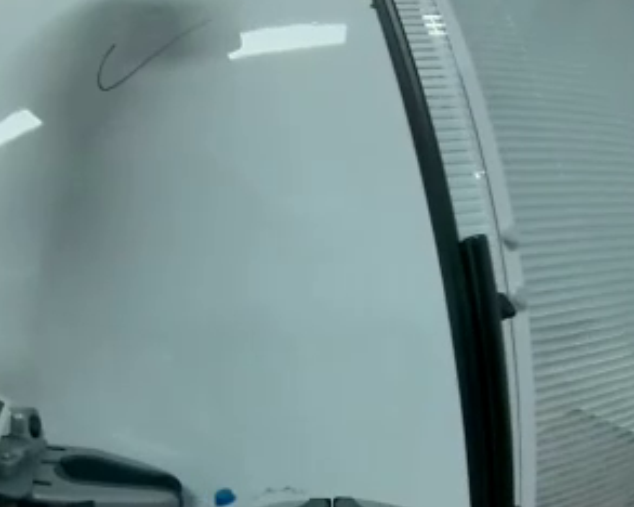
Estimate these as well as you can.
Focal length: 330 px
**Depth reading at point x=535, y=460? Round it.**
0.46 metres

**distance from point x=483, y=96 to point x=535, y=460? Round it.**
0.71 metres

**Depth-wise, point x=78, y=430 or point x=483, y=96: which comes first?**
point x=78, y=430

**Compute the depth of point x=386, y=371 in camera coordinates. Round it.**
0.24 metres

